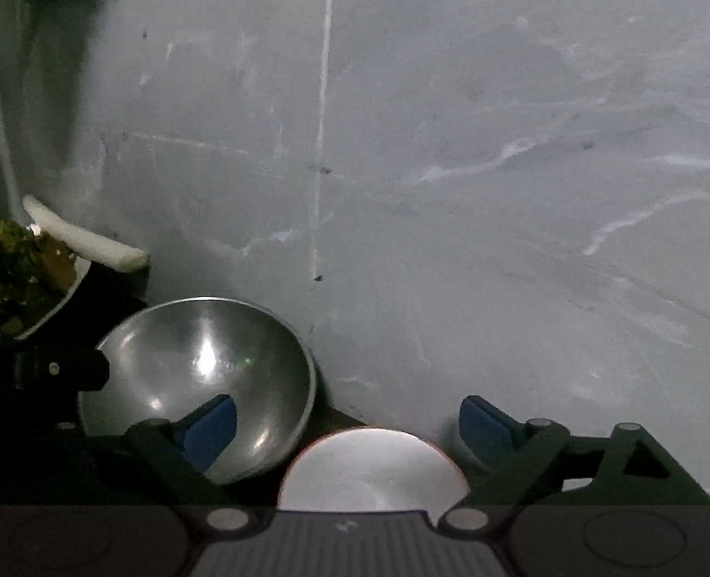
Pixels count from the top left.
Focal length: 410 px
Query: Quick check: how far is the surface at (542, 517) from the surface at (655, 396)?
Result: About 14.5 cm
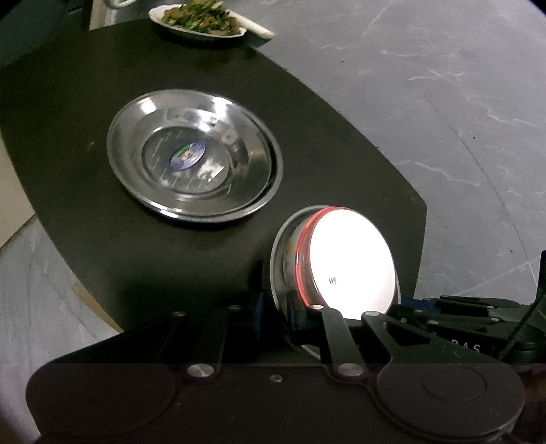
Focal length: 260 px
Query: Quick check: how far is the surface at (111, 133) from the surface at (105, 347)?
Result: About 18.7 cm
